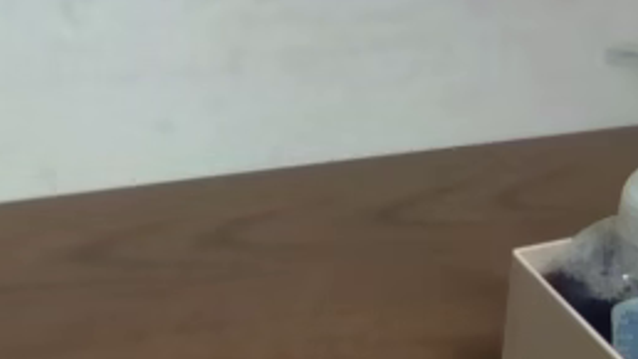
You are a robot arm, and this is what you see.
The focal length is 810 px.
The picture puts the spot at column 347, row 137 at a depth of sixty-four centimetres.
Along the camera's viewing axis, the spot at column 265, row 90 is sixty-one centimetres out.
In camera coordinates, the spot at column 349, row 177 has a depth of sixty-two centimetres.
